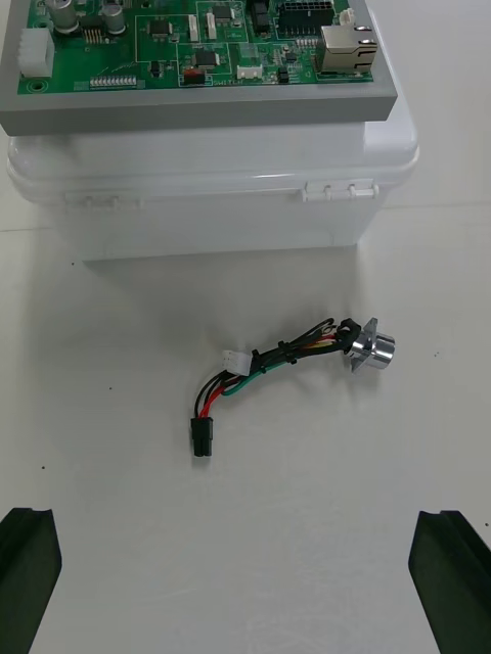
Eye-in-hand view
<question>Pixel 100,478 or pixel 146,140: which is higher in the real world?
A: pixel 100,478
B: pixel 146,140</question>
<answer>B</answer>
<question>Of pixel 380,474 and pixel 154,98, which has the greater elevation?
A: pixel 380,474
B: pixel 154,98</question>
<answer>B</answer>
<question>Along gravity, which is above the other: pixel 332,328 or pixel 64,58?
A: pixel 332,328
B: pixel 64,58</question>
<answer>B</answer>
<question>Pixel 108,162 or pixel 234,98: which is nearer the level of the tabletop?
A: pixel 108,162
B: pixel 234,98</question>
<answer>A</answer>
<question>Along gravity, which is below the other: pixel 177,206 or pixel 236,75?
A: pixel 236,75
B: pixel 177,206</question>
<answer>B</answer>
